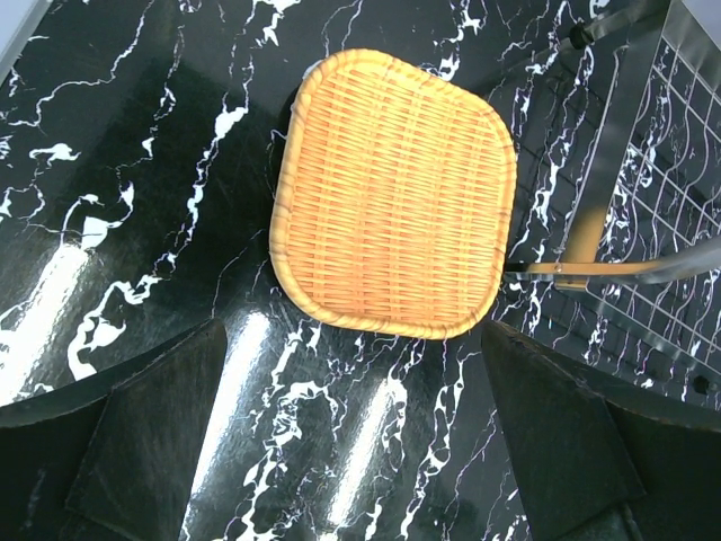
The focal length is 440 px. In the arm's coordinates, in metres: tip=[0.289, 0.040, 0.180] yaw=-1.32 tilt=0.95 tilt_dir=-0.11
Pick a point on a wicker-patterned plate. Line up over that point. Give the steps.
Wicker-patterned plate: pixel (394, 197)
Going straight down, the gripper lands at: (248, 301)
Gap right in the image ≈ 0.109 m
Gap up in the image ≈ 0.078 m
Image right, in the arm's axes = (cos(yaw), sin(yaw)) = (cos(-1.32), sin(-1.32)) = (0.248, -0.969)
Image up, in the arm's axes = (-sin(yaw), cos(yaw)) = (0.969, 0.248)
Move = gap right · image right + gap up · image up = 0.109 · (0.248, -0.969) + 0.078 · (0.969, 0.248) = (0.103, -0.086) m
Goal = tip + move = (0.289, 0.040) + (0.103, -0.086) = (0.392, -0.046) m
Length of the move = √(0.103² + (-0.086)²) = 0.134 m
Lined up to begin with (within 0.02 m)? 0.134 ≥ 0.02, so no
